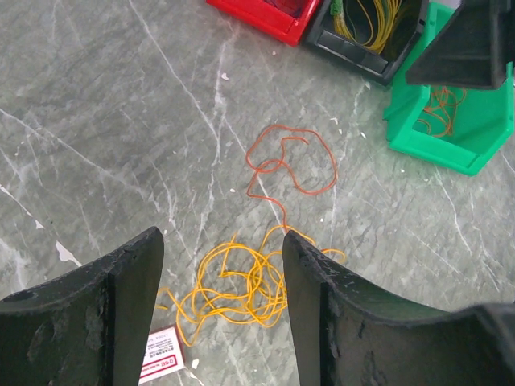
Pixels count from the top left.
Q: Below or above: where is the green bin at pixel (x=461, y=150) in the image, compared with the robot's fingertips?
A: Above.
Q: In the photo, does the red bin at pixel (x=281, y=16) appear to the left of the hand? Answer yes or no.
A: No.
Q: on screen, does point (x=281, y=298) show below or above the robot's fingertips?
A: Below.
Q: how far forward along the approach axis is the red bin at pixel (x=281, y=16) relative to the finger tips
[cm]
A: 33.4
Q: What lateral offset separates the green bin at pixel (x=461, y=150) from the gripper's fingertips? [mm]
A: right by 272
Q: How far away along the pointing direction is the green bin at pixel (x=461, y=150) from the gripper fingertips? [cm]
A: 22.2
